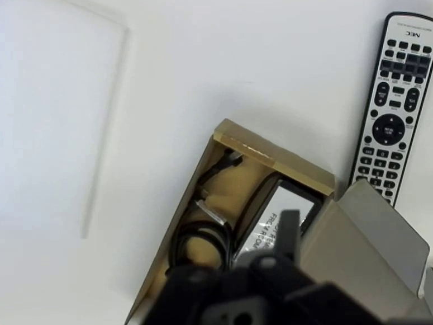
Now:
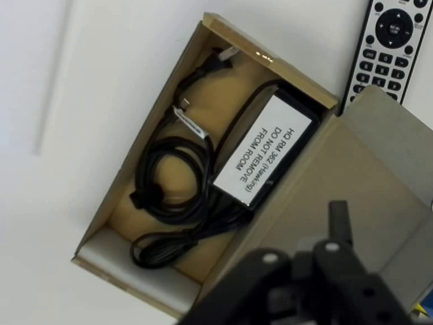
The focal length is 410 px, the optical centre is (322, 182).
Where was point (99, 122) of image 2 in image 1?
[134, 207]
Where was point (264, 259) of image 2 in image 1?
on the gripper
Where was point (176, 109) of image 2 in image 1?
[197, 201]
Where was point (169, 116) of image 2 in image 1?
[192, 206]
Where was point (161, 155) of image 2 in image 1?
[188, 238]
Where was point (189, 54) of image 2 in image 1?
[210, 159]
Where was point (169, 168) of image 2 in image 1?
[196, 247]
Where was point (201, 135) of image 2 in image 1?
[221, 222]
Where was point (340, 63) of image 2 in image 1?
[343, 152]
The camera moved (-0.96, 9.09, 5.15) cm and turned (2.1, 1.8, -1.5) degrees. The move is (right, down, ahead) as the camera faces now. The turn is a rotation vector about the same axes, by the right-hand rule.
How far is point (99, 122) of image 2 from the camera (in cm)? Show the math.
Same point in image 1: (134, 207)
Lens distortion: small
With the camera's turn undone = (134, 207) rotated by (-2.1, -1.8, 1.5) degrees = (117, 217)
Shift in y = 217 - 122 = 95 px
Pixels from centre = 217 - 182 = 35 px
Depth = (focal length × move down - pixels from centre × move ahead) / shift = (410 × 9.09 - 35 × 5.15) / 95 = (3726.9 - 180.25) / 95 = 3546.65 / 95 = 37.3 cm
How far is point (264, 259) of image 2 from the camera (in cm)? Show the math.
Same point in image 1: it moves with the camera, so can't triangulate
Depth by eye ≈ 11.6 cm
